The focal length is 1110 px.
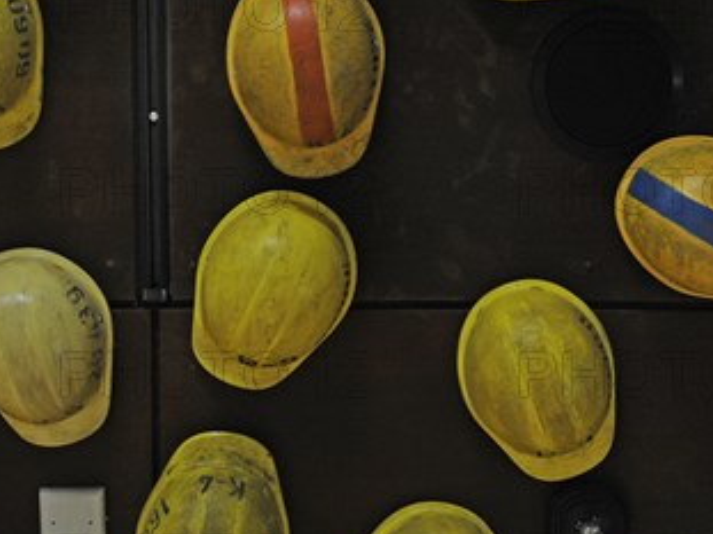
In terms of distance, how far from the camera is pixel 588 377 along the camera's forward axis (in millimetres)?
1649

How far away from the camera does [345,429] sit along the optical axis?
1.79 m

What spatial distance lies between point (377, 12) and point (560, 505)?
828 mm

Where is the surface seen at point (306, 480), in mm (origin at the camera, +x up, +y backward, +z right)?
(-344, -1792, -82)

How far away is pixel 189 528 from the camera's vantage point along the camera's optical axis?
160 centimetres

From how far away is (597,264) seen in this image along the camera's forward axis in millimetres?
1778

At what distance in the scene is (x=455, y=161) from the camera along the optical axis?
1760 mm

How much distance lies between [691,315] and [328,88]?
2.30 ft

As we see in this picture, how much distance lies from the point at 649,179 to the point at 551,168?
0.16m

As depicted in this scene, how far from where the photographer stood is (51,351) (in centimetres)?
159

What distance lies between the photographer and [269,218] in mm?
1614

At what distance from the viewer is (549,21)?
5.70 ft

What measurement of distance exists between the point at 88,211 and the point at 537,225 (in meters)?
0.71

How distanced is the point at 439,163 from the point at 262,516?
609 millimetres

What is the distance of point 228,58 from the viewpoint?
5.49 feet

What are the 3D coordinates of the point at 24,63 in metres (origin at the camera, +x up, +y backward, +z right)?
(0.30, -1.61, -0.49)

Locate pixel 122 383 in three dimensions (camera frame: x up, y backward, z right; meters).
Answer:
(-0.19, -1.74, -0.37)

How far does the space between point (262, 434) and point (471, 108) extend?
2.01 feet
